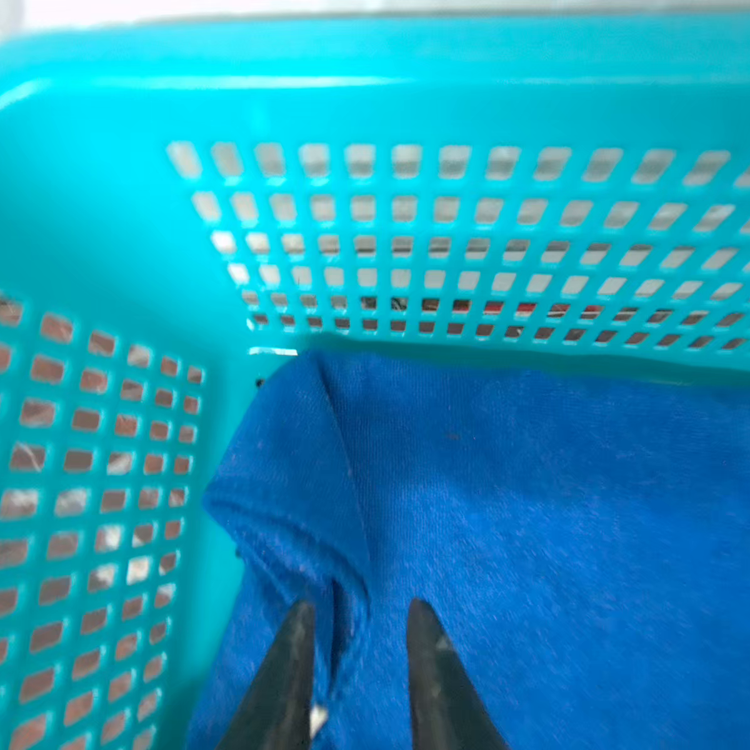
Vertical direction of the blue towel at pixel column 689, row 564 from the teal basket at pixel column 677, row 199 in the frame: down
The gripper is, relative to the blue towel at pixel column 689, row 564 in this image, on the left.
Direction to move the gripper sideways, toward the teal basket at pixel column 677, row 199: right.
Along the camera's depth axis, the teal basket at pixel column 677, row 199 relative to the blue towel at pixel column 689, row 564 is closer.
